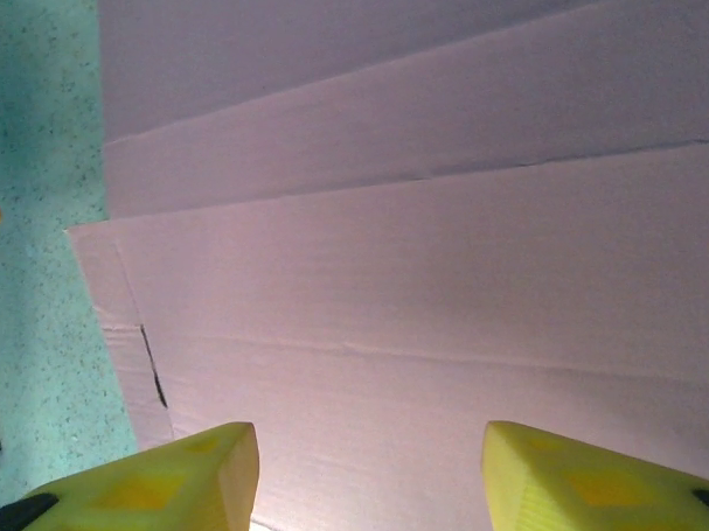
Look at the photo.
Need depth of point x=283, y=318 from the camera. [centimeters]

17.6 centimeters

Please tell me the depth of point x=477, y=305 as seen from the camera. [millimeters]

134 millimeters

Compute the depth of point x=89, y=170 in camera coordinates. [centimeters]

23.4 centimeters

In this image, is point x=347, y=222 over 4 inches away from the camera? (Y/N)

Y

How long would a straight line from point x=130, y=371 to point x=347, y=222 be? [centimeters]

15.9 centimeters

